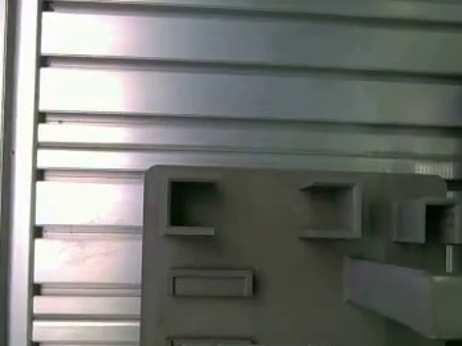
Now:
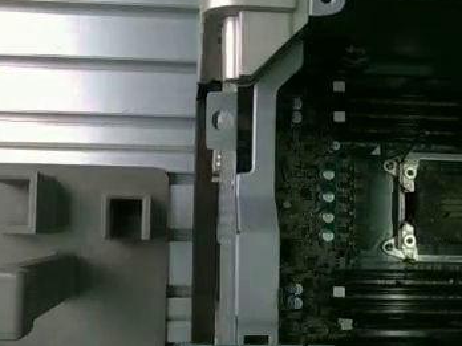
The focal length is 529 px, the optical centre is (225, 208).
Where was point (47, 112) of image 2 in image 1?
[332, 121]
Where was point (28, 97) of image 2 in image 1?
[314, 107]
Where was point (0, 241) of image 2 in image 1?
[296, 246]
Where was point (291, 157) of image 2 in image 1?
out of view
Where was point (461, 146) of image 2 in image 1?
out of view
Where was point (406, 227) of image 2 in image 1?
out of view
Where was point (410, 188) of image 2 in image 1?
out of view
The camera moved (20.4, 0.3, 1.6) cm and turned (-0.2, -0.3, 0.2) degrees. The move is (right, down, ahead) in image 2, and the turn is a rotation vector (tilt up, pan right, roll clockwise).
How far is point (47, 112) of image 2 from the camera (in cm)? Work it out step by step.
Match in image 1: (332, 121)
Lens distortion: small
With the camera's turn undone = (332, 121) rotated by (0.2, 0.3, -0.2) degrees = (335, 119)
Parallax in x = 335 - 47 = 288 px
Pixels from centre = 335 - 225 = 110 px
Depth = (focal length · move right - pixels from centre · move ahead) / parallax = (529 · 20.4 - 110 · 1.6) / 288 = (10791.6 - 176) / 288 = 10615.6 / 288 = 36.9 cm
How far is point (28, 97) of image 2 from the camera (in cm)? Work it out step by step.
Match in image 1: (314, 107)
Lens distortion: small
With the camera's turn undone = (314, 107) rotated by (0.2, 0.3, -0.2) degrees = (317, 105)
Parallax in x = 317 - 28 = 289 px
Pixels from centre = 317 - 225 = 92 px
Depth = (focal length · move right - pixels from centre · move ahead) / parallax = (529 · 20.4 - 92 · 1.6) / 289 = (10791.6 - 147.2) / 289 = 10644.4 / 289 = 36.8 cm
